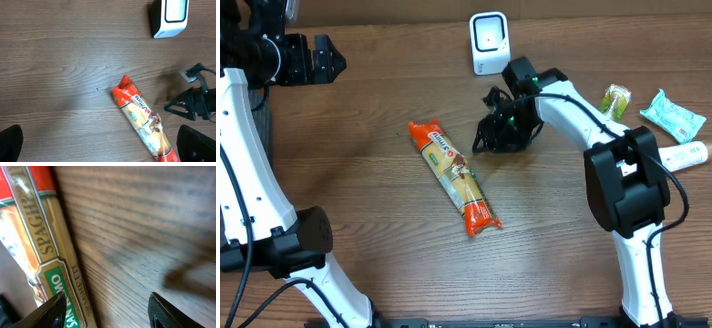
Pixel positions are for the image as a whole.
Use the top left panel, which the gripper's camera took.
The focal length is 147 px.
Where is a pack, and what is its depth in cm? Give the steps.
Location: (143, 119)
Opposite edges: (135, 130), (158, 114)
Apparent size = √((158 − 135)² + (130 − 114)²) = 28 px
Real size ≈ 7.8 cm
Depth = focal length × real size / apparent size = 147 × 7.8 / 28 = 40.9 cm
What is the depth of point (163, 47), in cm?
48.5
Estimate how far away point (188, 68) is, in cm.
49.6
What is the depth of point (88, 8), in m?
0.449
